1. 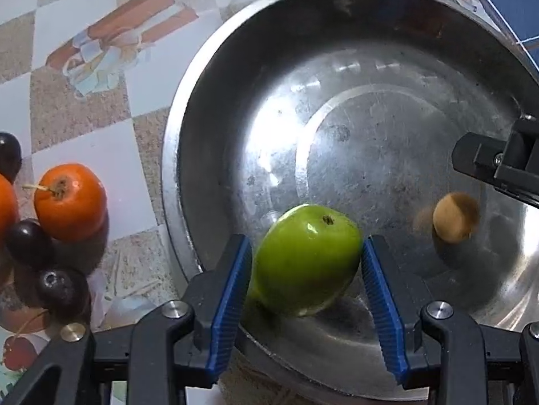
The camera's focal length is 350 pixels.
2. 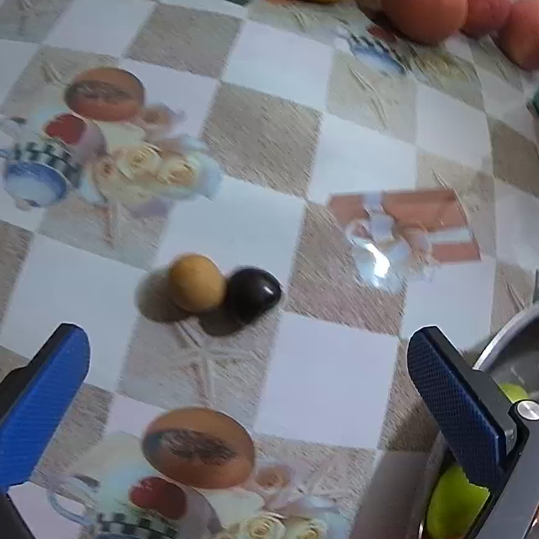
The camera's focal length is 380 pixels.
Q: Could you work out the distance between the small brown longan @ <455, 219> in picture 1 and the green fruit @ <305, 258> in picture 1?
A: 0.090m.
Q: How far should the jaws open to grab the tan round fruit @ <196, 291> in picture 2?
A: 0.025m.
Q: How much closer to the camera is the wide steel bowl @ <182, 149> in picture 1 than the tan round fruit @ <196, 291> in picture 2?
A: 0.021m.
